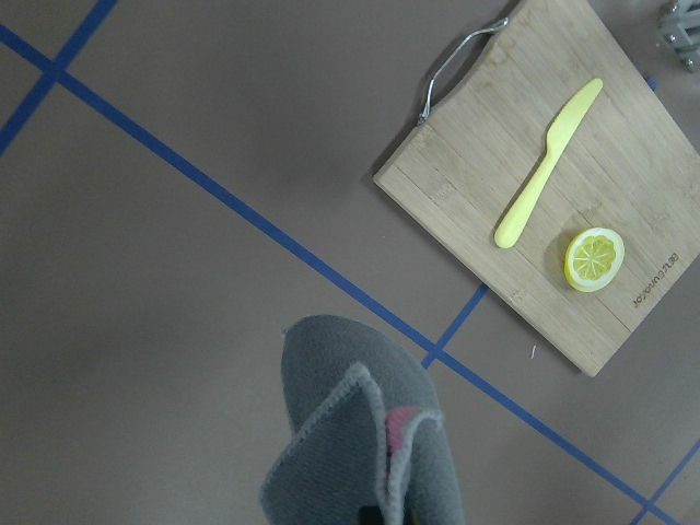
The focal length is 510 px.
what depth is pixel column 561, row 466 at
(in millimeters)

584

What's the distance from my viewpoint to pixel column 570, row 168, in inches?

18.7

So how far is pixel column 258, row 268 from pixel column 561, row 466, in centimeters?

42.1

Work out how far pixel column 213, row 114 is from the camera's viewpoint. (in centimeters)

39.9

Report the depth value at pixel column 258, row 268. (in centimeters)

43.7

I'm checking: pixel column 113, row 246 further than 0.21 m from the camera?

Yes

